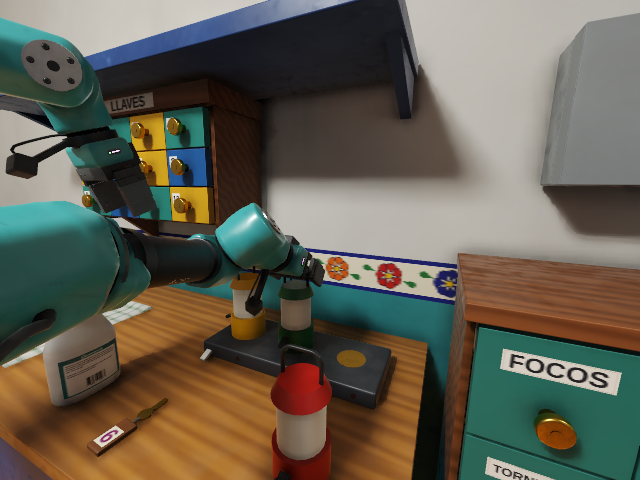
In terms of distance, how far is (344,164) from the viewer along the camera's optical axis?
28.39 inches

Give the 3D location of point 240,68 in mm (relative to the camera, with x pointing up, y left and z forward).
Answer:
(360, 167, 585)

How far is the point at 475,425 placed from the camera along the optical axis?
37.8 cm

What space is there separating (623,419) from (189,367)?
0.684m

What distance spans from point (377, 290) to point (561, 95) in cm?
53.5

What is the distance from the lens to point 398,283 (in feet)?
2.339

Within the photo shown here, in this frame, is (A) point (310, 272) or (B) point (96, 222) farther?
(A) point (310, 272)

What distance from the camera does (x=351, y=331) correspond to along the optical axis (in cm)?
75.5

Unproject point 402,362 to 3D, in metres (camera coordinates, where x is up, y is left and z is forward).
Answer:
(-0.273, -0.184, 0.623)

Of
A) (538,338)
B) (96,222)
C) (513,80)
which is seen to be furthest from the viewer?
(513,80)

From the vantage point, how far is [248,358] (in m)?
0.586

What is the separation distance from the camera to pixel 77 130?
39.4 cm

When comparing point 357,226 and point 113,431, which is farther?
point 357,226

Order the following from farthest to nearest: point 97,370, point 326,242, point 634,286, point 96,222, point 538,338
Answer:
point 326,242 > point 97,370 > point 634,286 > point 538,338 > point 96,222

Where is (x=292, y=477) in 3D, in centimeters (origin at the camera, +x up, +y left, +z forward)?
(-29.1, 3.4, 34.2)

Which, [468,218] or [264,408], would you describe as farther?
[468,218]

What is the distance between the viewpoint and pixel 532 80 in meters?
0.542

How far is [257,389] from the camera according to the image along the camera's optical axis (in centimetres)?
53.4

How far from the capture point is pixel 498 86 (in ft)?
1.853

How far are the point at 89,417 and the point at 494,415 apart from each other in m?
0.624

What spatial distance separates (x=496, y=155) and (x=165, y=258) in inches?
25.11

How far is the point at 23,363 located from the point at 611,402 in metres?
1.014

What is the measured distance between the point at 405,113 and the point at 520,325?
0.487 meters
